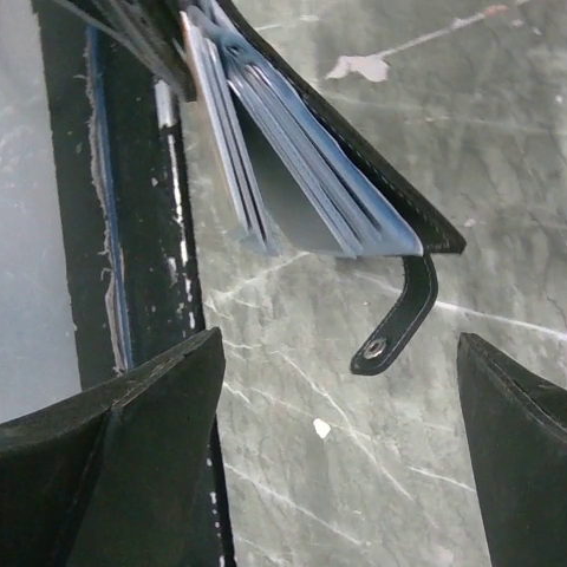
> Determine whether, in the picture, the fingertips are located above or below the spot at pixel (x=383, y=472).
Above.
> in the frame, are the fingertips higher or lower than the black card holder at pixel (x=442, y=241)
Lower.
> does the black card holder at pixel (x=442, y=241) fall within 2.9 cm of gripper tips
No.
